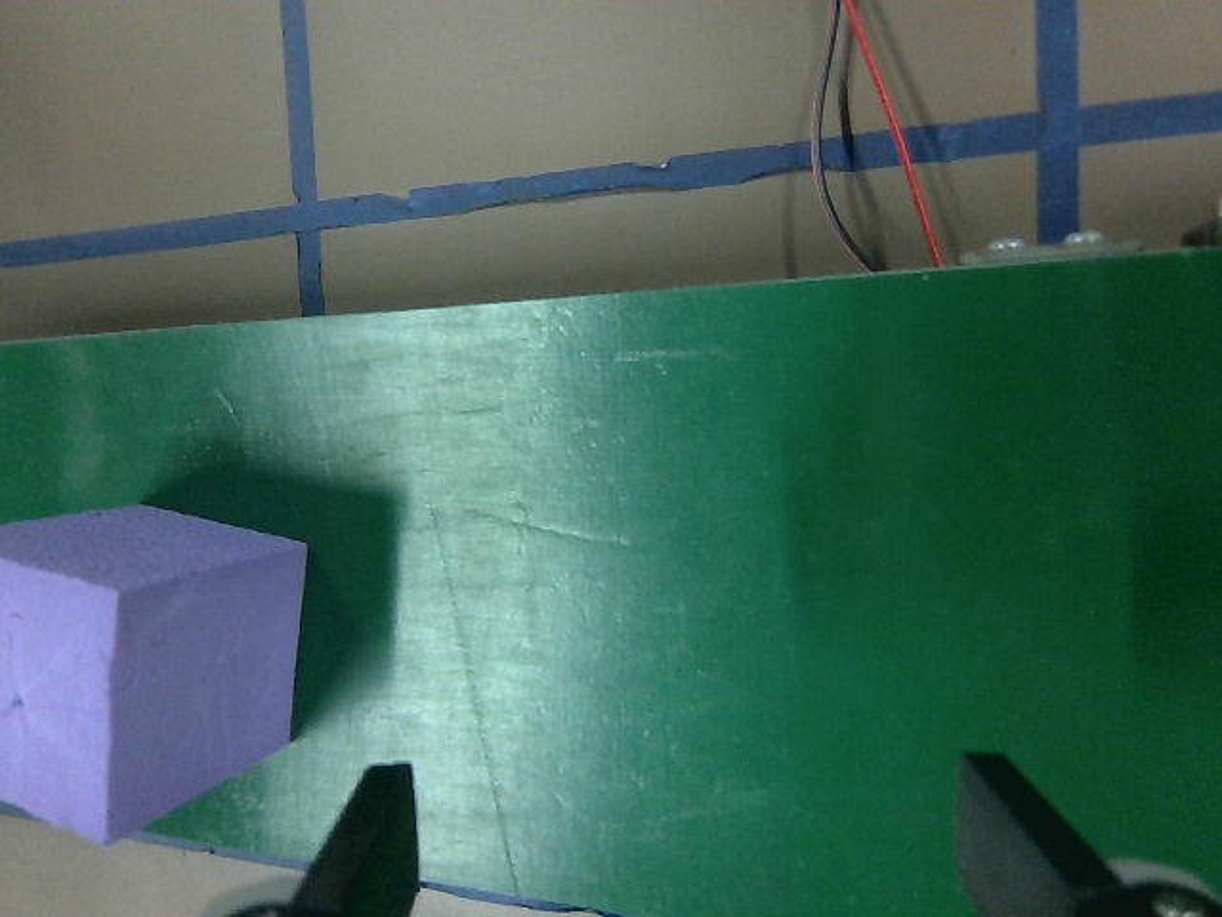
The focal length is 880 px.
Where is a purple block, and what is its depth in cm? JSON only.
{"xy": [149, 619], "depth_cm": 20.1}
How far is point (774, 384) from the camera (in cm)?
19.4
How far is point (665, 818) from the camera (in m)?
0.212
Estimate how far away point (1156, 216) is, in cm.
22.3
